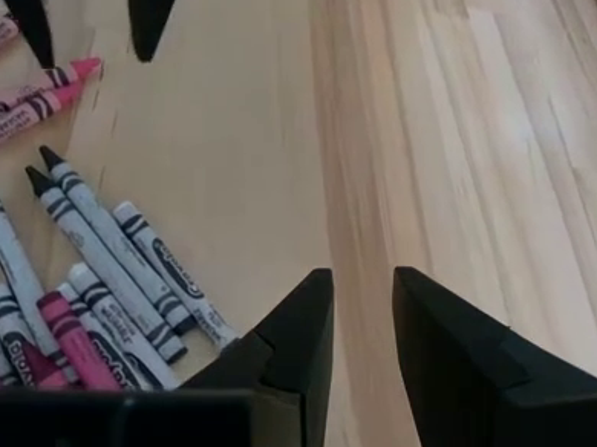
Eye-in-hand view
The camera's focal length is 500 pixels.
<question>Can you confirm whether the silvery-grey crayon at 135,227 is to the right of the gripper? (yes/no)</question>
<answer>no</answer>
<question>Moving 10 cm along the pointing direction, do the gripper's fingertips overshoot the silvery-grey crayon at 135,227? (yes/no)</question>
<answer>yes</answer>
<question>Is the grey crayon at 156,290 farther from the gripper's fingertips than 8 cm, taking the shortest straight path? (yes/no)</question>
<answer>yes</answer>
